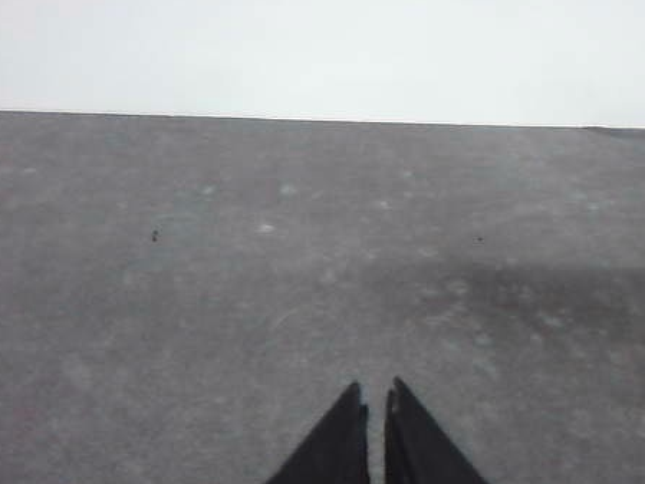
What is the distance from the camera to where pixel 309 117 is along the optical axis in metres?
0.729

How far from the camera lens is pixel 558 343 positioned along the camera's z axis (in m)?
0.372

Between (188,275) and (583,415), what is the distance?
25.1 centimetres

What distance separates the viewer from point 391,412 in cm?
11.1

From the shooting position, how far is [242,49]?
0.692 metres

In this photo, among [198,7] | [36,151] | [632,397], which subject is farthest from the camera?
[198,7]

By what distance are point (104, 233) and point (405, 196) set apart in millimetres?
242

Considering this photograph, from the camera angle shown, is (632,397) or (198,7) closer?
(632,397)

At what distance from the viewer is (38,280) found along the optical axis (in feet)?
1.369

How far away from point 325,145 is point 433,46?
16.6cm

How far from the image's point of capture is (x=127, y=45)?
68.5 cm

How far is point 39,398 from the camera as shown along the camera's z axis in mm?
323

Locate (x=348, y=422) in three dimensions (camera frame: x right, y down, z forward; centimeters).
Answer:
(0.4, 3.0, 10.8)

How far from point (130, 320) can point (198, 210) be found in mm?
150

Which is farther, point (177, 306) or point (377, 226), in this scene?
point (377, 226)

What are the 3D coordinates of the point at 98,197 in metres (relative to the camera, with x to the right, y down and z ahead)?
(-0.175, -0.035, 0.531)

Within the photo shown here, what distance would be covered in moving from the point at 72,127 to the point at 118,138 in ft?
0.186

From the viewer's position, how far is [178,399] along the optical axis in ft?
1.063

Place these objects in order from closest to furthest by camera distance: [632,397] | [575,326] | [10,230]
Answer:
1. [632,397]
2. [575,326]
3. [10,230]

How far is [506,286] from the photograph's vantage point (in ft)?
1.407

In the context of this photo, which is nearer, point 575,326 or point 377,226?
point 575,326

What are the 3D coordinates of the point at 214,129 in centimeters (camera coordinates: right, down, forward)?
(-11.1, -11.7, 69.2)

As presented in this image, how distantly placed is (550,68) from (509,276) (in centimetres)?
37.3
